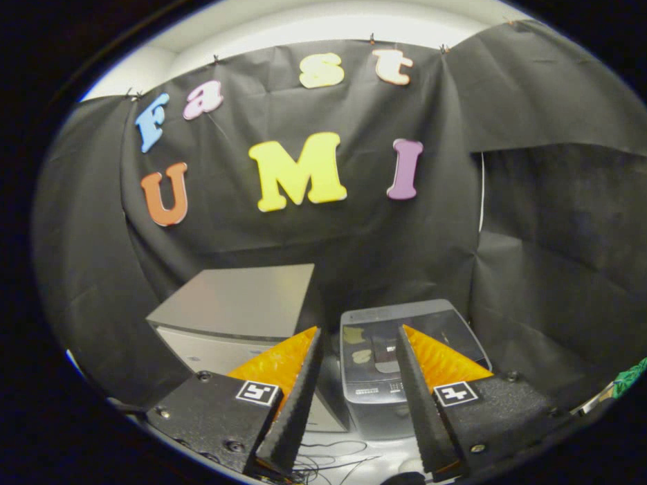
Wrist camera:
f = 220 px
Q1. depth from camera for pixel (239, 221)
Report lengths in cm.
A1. 87.2 cm.

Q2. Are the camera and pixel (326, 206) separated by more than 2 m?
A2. Nope.

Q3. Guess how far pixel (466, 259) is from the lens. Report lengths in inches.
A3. 33.2 in.

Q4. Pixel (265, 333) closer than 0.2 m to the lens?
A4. Nope.

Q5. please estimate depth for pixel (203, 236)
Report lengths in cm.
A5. 89.8 cm.

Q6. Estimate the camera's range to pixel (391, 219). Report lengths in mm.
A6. 920 mm.

